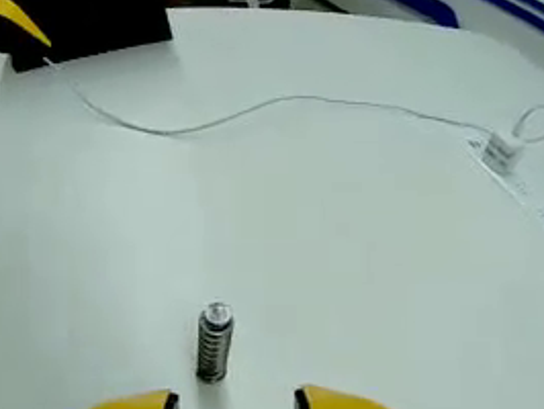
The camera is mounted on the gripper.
distance camera the surface at (113,158)
Answer in centimetres. Return JSON.
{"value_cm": 34.4}
I'm trying to figure out if the surface at (334,203) or the surface at (78,84) is closer to the camera. Which? Return JSON.
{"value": "surface at (334,203)"}
Find the depth of the surface at (448,209). Answer in centimetres. Return JSON.
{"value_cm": 36.5}
Which sits in front relative to the camera, the surface at (138,101) or the surface at (422,31)? Return JSON.
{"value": "surface at (138,101)"}
How far is the surface at (287,33) from where the picture was taken? Answer in centimetres. Return JSON.
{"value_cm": 65.3}
